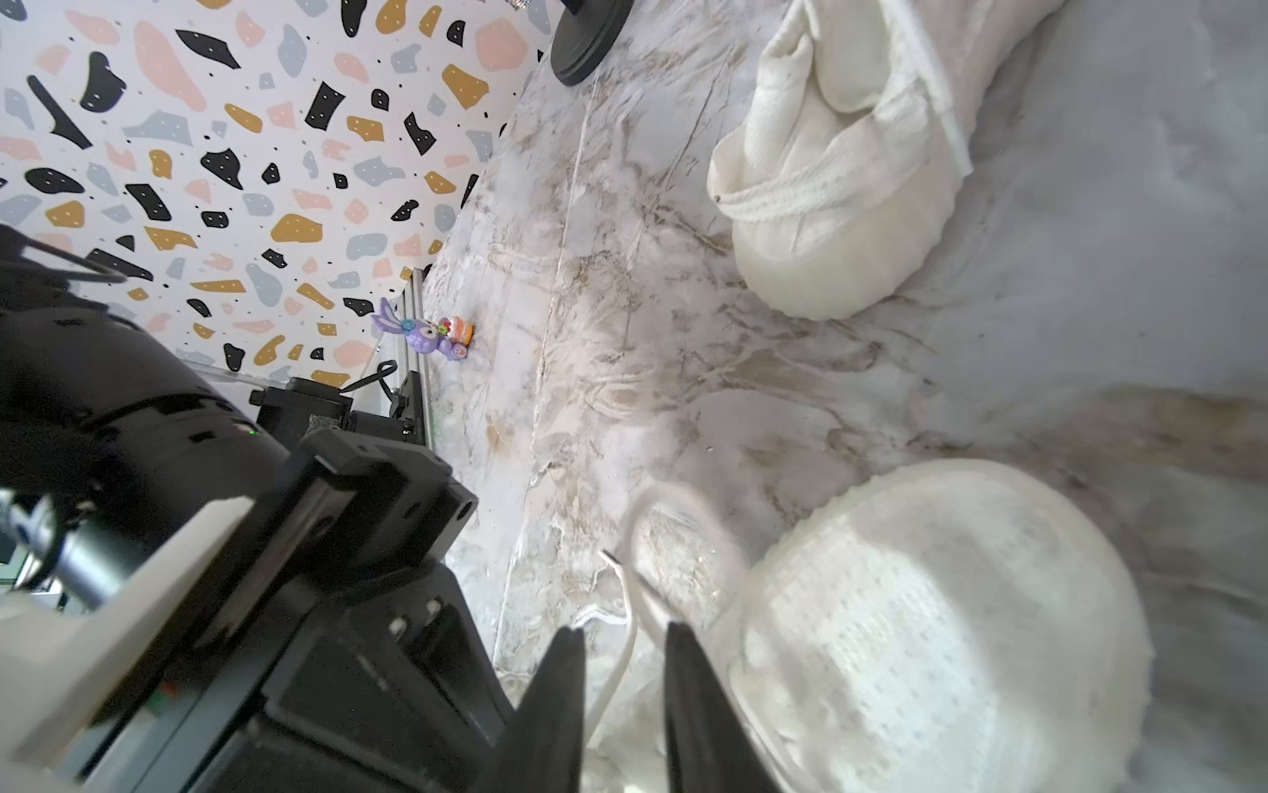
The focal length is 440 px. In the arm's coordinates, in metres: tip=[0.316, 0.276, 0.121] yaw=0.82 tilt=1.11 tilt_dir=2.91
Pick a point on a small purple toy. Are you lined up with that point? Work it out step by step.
Small purple toy: pixel (428, 336)
Where the gripper would land if it went straight down: (762, 638)
Offset right in the picture ≈ -0.331 m
Offset up in the picture ≈ 0.236 m
Picture right, in the arm's axes = (cos(yaw), sin(yaw)) = (cos(0.82), sin(0.82)) = (0.682, 0.731)
Picture up, in the arm's axes = (-sin(yaw), cos(yaw)) = (-0.731, 0.682)
Move = offset right * picture right + offset up * picture up = -0.331 * (0.682, 0.731) + 0.236 * (-0.731, 0.682) = (-0.398, -0.081) m
Target = tip + move = (0.316, 0.276) + (-0.398, -0.081) = (-0.082, 0.195) m
Distance to move = sqrt((-0.398)^2 + (-0.081)^2) = 0.406 m
Lined up (within 0.02 m)? 0.406 >= 0.02, so no
